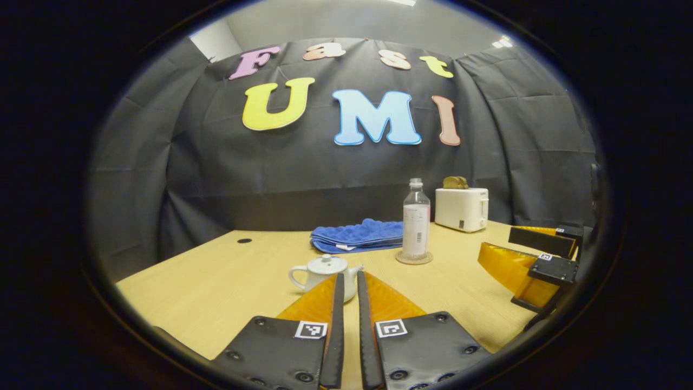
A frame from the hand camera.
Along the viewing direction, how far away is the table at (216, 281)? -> 0.243m
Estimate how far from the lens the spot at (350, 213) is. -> 0.699m
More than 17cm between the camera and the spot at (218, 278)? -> Yes
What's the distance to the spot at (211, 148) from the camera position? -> 0.585m
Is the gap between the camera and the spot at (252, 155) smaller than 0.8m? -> Yes
